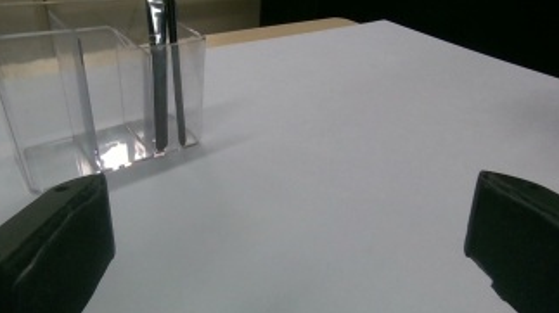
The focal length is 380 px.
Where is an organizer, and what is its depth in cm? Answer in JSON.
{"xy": [68, 49], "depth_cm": 20.3}
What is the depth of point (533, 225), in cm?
7.2
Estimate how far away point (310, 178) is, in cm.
28.2
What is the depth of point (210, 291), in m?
0.20
